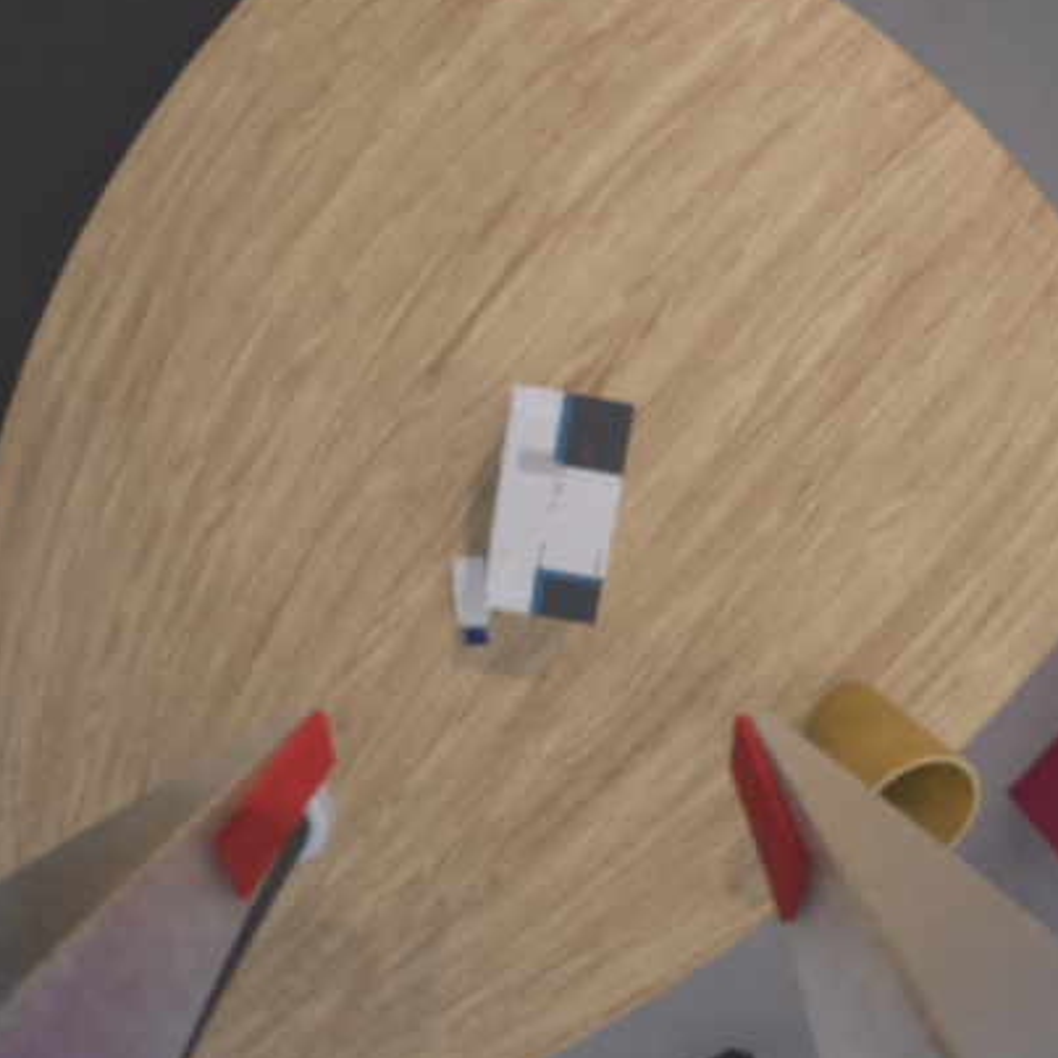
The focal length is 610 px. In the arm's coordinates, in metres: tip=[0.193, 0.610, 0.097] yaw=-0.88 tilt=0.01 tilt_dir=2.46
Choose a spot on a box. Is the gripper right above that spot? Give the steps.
Box: at (557, 502)
Going straight down, the gripper lands at: (570, 525)
Error right in the picture ≈ -0.005 m
Error up in the picture ≈ 0.010 m
Picture right, in the arm's axes = (cos(yaw), sin(yaw)) = (cos(-0.88), sin(-0.88)) = (0.637, -0.771)
Picture up, in the arm's axes = (-sin(yaw), cos(yaw)) = (0.771, 0.637)
Move = error right × picture right + error up × picture up = -0.005 × (0.637, -0.771) + 0.010 × (0.771, 0.637) = (0.005, 0.010) m
Target = tip + move = (0.193, 0.610) + (0.005, 0.010) = (0.198, 0.620) m
Length of the move = √(0.005² + 0.010²) = 0.011 m
Lined up (within 0.02 m)? 0.011 < 0.02, so yes
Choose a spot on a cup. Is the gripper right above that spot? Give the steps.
Cup: at (891, 749)
Going straight down, the gripper lands at: (570, 525)
Error right in the picture ≈ 0.147 m
Error up in the picture ≈ -0.095 m
Picture right, in the arm's axes = (cos(yaw), sin(yaw)) = (cos(-0.88), sin(-0.88)) = (0.637, -0.771)
Picture up, in the arm's axes = (-sin(yaw), cos(yaw)) = (0.771, 0.637)
Move = error right × picture right + error up × picture up = 0.147 × (0.637, -0.771) + (-0.095) × (0.771, 0.637) = (0.020, -0.174) m
Target = tip + move = (0.193, 0.610) + (0.020, -0.174) = (0.213, 0.436) m
Length of the move = √(0.020² + (-0.174)²) = 0.175 m
Lined up (within 0.02 m)? 0.175 ≥ 0.02, so no
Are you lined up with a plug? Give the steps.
Plug: at (471, 597)
Going straight down, the gripper lands at: (570, 525)
Error right in the picture ≈ -0.053 m
Error up in the picture ≈ -0.047 m
Picture right, in the arm's axes = (cos(yaw), sin(yaw)) = (cos(-0.88), sin(-0.88)) = (0.637, -0.771)
Picture up, in the arm's axes = (-sin(yaw), cos(yaw)) = (0.771, 0.637)
Move = error right × picture right + error up × picture up = -0.053 × (0.637, -0.771) + (-0.047) × (0.771, 0.637) = (-0.070, 0.011) m
Target = tip + move = (0.193, 0.610) + (-0.070, 0.011) = (0.123, 0.621) m
Length of the move = √((-0.070)² + 0.011²) = 0.071 m
Lined up (within 0.02 m)? 0.071 ≥ 0.02, so no
